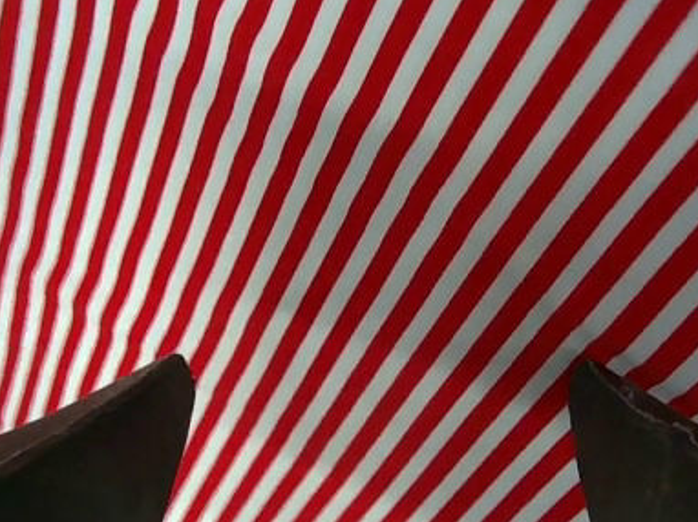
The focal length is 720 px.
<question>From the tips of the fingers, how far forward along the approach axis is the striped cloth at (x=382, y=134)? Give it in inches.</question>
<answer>1.3 inches.</answer>
